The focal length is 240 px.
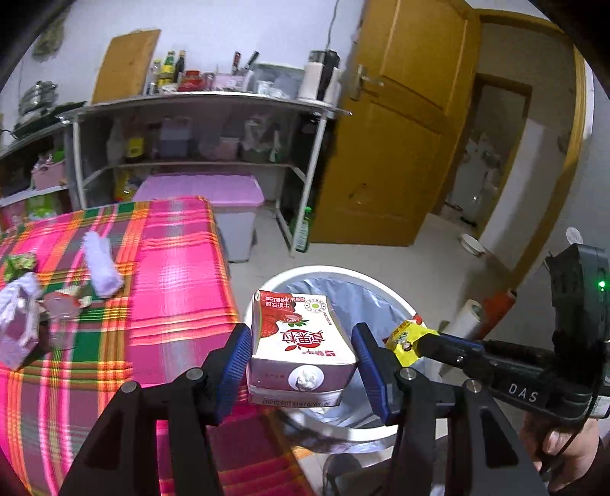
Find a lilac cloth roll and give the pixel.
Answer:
[100, 263]

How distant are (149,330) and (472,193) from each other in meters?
3.701

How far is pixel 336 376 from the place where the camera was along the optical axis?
102 mm

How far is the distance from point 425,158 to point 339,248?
0.768 metres

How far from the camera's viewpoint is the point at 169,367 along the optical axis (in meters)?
0.152

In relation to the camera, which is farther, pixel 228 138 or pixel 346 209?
pixel 346 209

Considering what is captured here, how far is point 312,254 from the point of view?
1231 millimetres

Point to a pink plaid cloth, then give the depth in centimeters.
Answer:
(175, 274), 23.2 centimeters

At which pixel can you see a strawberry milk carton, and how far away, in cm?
[300, 343], 11.0 cm

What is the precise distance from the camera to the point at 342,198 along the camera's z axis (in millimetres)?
1172

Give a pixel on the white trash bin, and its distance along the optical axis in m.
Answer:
[365,280], 0.346 m

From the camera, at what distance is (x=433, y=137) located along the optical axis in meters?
1.057

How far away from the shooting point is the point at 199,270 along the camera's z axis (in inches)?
9.69

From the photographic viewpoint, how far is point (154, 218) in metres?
0.306

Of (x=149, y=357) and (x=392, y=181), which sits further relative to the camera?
(x=392, y=181)

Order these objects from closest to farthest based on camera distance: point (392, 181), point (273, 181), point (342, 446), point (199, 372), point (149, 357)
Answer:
point (199, 372) < point (149, 357) < point (342, 446) < point (392, 181) < point (273, 181)

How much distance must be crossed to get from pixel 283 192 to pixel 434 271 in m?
1.119

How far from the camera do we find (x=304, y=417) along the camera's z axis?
0.169 metres

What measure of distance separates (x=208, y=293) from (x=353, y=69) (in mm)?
1106

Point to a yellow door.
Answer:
(400, 126)

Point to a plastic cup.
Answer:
(61, 309)

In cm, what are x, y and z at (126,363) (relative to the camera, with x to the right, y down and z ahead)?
(-14.4, 7.9, 14.0)

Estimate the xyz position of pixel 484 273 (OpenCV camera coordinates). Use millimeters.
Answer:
(1611, 58, 1619)
